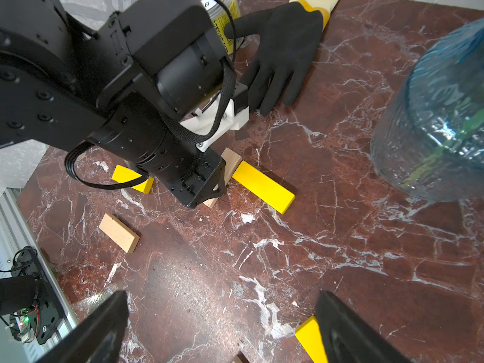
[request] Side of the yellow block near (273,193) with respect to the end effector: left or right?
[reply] Right
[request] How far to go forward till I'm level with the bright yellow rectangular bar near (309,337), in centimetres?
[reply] About 7.5 cm
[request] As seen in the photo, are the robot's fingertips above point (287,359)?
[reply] Yes
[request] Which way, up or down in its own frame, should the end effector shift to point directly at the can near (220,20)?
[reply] Up
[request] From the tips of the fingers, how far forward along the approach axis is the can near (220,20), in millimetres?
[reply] About 337 mm
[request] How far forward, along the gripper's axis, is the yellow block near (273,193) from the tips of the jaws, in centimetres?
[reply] About 18.7 cm
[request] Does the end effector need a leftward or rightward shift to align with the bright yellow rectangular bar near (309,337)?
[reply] Right
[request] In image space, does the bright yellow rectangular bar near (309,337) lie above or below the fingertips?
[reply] Below
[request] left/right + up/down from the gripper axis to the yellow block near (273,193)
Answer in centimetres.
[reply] 7.0 cm right and 5.3 cm down
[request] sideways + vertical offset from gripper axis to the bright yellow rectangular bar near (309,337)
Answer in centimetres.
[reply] 10.0 cm right and 16.7 cm down
